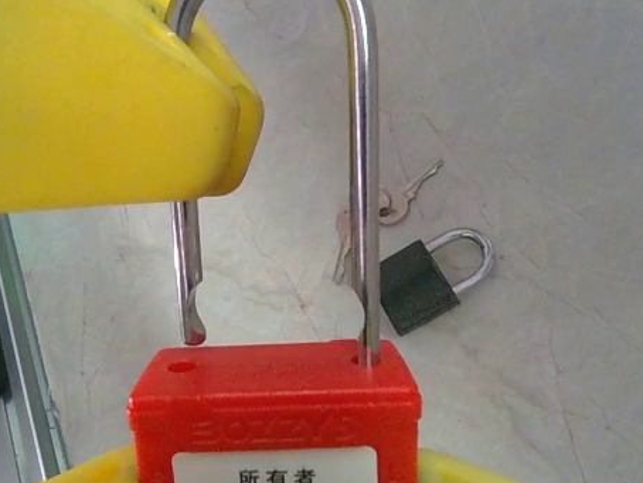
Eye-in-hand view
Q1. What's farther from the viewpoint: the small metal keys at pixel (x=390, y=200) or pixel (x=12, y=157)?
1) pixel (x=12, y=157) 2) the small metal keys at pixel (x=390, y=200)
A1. 2

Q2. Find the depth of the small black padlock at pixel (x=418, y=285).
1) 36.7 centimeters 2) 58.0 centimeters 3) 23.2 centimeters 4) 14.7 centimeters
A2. 3

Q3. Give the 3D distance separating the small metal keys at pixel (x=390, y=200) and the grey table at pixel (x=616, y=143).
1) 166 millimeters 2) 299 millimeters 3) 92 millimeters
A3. 3

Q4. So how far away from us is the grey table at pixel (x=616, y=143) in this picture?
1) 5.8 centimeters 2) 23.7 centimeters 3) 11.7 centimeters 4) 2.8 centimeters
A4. 2

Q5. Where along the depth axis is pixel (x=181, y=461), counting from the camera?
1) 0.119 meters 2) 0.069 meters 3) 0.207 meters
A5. 2

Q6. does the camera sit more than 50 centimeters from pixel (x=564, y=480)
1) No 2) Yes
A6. 1

